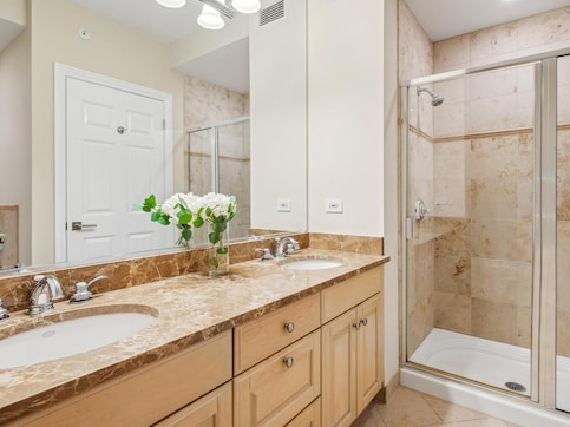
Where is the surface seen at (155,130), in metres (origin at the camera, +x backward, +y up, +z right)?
(-1.41, 0.35, -0.54)

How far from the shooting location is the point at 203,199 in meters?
1.41

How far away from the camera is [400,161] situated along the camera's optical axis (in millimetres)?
2046

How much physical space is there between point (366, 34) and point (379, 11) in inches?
5.5

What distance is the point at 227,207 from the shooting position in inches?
57.0

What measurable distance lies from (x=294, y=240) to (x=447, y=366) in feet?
4.31

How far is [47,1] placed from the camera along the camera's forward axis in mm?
1104

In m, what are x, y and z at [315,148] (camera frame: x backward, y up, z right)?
(-2.12, 0.43, 0.20)

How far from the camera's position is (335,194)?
2053 mm

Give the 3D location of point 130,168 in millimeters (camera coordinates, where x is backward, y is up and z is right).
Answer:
(-1338, 184, -612)

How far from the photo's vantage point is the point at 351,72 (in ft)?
6.40

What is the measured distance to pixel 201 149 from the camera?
5.25 ft

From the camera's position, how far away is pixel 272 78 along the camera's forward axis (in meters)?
2.07

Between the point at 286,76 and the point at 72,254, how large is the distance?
1567 mm

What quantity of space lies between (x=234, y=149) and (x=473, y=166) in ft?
5.73

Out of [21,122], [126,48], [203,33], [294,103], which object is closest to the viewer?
[21,122]

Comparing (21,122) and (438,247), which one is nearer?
(21,122)

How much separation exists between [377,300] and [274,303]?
3.00ft

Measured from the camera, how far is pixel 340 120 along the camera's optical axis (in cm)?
201

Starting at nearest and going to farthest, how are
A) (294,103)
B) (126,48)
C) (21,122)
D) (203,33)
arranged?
(21,122) < (126,48) < (203,33) < (294,103)

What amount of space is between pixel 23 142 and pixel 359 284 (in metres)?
1.43

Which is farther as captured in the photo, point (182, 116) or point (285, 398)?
point (182, 116)

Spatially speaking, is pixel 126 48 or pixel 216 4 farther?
pixel 216 4
